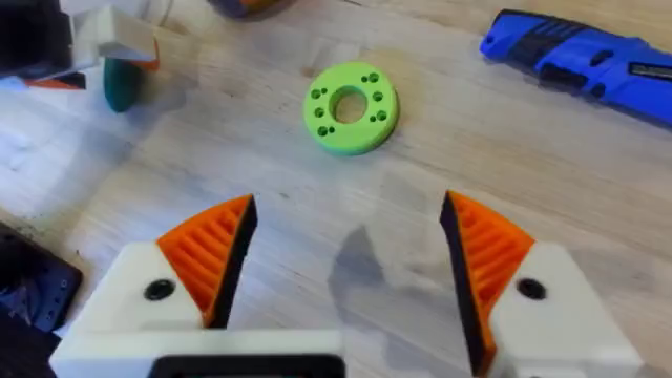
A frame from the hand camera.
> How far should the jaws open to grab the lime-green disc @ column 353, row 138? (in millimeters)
89 millimeters
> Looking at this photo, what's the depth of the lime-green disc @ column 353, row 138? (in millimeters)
356 millimeters
